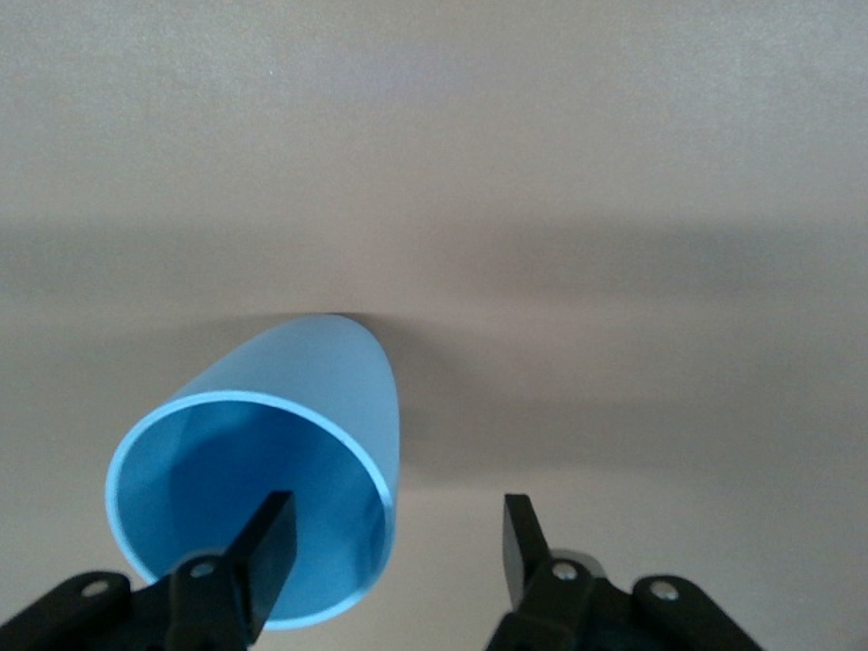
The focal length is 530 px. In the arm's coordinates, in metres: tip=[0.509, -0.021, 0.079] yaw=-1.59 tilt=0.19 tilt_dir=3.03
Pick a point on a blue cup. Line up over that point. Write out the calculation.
Blue cup: pixel (269, 426)
Where the gripper would land: (415, 401)
Offset right in the image ~ -0.062 m
Offset up in the image ~ -0.001 m
Image right, in the arm's axes = (cos(yaw), sin(yaw)) = (cos(-1.59), sin(-1.59)) = (-0.019, -1.000)
Image up, in the arm's axes = (-sin(yaw), cos(yaw)) = (1.000, -0.019)
Move = offset right * image right + offset up * image up = -0.062 * (-0.019, -1.000) + (-0.001) * (1.000, -0.019) = (0.000, 0.062) m
Target = tip + move = (0.509, -0.021) + (0.000, 0.062) = (0.509, 0.041) m
Length of the move = sqrt(0.000**2 + 0.062**2) = 0.062 m
Lined up to begin with (within 0.02 m)? 0.062 >= 0.02, so no
